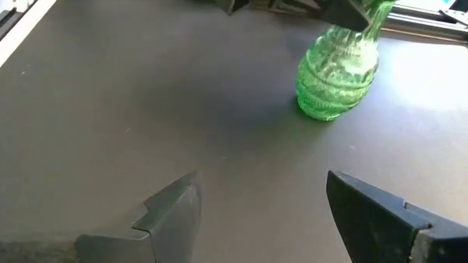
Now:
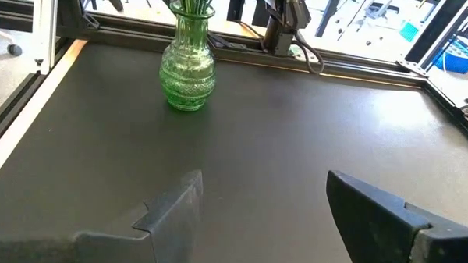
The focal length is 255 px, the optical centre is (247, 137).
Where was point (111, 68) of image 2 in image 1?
[100, 8]
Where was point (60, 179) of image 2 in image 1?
[31, 130]
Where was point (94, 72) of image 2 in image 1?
[81, 12]
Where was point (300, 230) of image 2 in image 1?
[317, 199]
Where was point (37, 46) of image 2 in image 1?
out of view
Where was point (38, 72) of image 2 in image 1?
[14, 9]
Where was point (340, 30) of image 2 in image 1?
out of view
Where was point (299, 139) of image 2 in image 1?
hidden
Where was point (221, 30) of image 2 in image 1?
out of view
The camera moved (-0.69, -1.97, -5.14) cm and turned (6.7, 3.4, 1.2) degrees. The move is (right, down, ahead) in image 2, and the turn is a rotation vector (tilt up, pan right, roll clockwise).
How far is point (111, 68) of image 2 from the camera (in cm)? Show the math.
Match in image 1: (100, 8)
Lens distortion: small
Corrected for the turn = (100, 8) rotated by (-6.7, -3.4, -1.2) degrees = (85, 43)
Shift in x = 85 - 111 = -26 px
Pixels from centre = 85 - 247 = -162 px
Depth = (focal length * move right - pixels from centre * move ahead) / shift = (255 * (-0.69) - (-162) * (-5.14)) / (-26) = (-175.95 - 832.68) / (-26) = -1008.63 / (-26) = 38.8 cm
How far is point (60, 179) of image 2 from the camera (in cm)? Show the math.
Match in image 1: (31, 130)
Lens distortion: small
Corrected for the turn = (31, 130) rotated by (-6.7, -3.4, -1.2) degrees = (3, 165)
Shift in x = 3 - 60 = -57 px
Pixels from centre = 3 - 247 = -244 px
Depth = (focal length * move right - pixels from centre * move ahead) / shift = (255 * (-0.69) - (-244) * (-5.14)) / (-57) = (-175.95 - 1254.16) / (-57) = -1430.11 / (-57) = 25.1 cm
